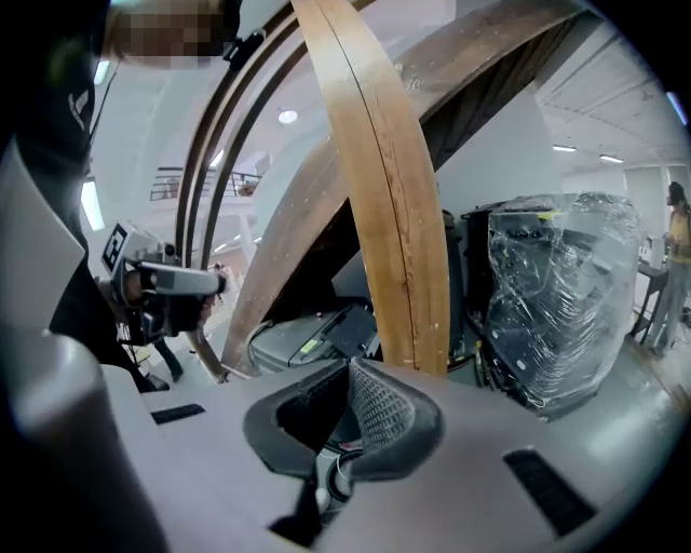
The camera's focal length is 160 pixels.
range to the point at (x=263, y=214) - 216.1cm
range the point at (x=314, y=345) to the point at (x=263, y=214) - 229.9cm
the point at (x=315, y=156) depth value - 41.6cm
